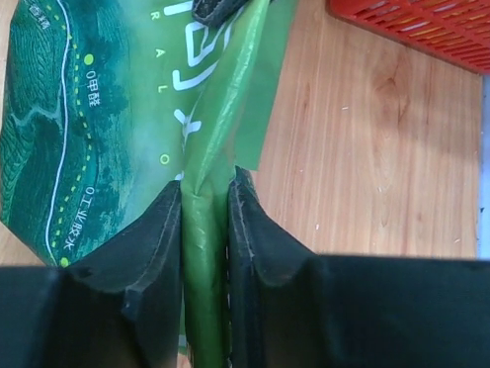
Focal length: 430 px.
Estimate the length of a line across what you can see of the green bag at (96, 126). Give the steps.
Physical size ≈ 12.1 cm
Edge pixels: (4, 109), (257, 156)
Size in pixels = √((257 - 4)² + (156 - 109)²) = 257 px
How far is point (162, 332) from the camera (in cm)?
7.8
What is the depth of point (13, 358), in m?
0.03
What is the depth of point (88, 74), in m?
0.17
